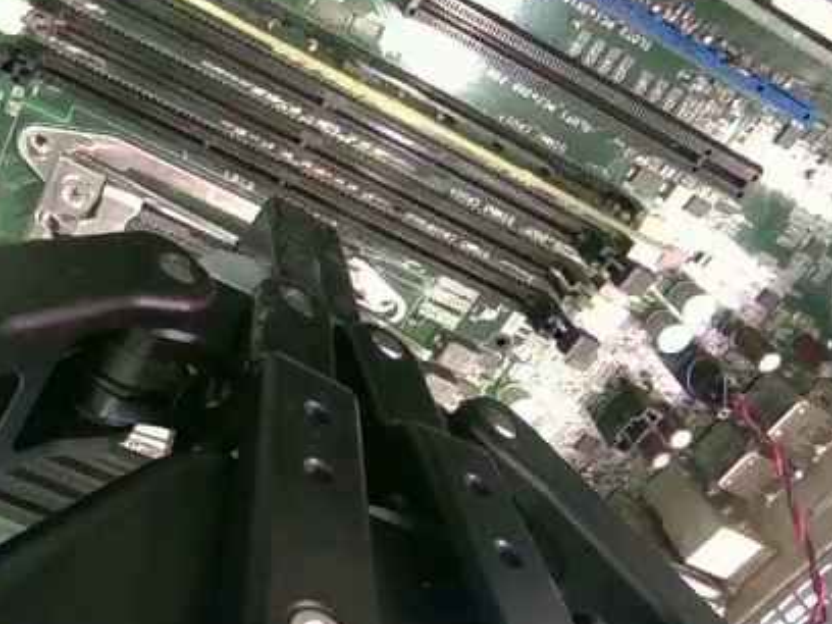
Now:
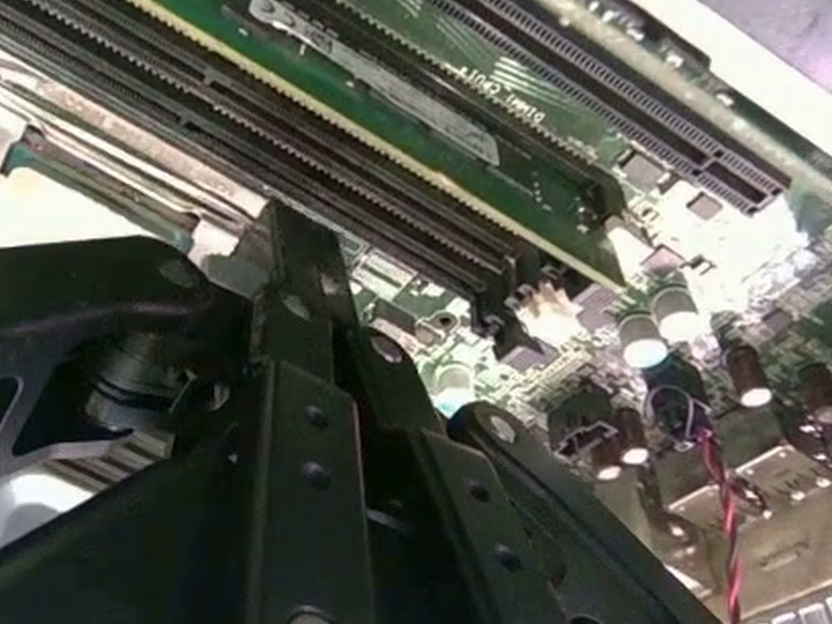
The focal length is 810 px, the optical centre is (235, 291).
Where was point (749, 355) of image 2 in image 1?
[752, 333]
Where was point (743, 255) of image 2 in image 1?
[733, 245]
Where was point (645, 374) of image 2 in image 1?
[674, 362]
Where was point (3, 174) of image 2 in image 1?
hidden
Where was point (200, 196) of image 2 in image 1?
hidden
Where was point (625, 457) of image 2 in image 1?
[671, 442]
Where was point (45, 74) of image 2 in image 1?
[158, 157]
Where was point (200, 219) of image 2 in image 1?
hidden
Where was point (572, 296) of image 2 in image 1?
[617, 285]
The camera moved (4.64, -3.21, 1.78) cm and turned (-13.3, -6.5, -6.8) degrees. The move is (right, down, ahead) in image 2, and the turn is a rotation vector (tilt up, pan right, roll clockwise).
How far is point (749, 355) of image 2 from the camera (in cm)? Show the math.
Match in image 1: (752, 333)
Lens distortion: small
With the camera's turn undone = (752, 333) rotated by (13.3, 6.5, 6.8) degrees = (898, 212)
Disparity in x = 898 - 749 = 149 px
Pixels from centre = 898 - 235 = 663 px
Depth = (focal length × move right - pixels from centre × move ahead) / disparity = (810 × 4.64 - 663 × 1.78) / 149 = (3758.4 - 1180.14) / 149 = 2578.26 / 149 = 17.3 cm
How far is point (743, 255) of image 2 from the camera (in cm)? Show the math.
Match in image 1: (733, 245)
Lens distortion: small
With the camera's turn undone = (733, 245) rotated by (13.3, 6.5, 6.8) degrees = (904, 112)
Disparity in x = 904 - 743 = 161 px
Pixels from centre = 904 - 235 = 669 px
Depth = (focal length × move right - pixels from centre × move ahead) / disparity = (810 × 4.64 - 669 × 1.78) / 161 = (3758.4 - 1190.82) / 161 = 2567.58 / 161 = 15.9 cm
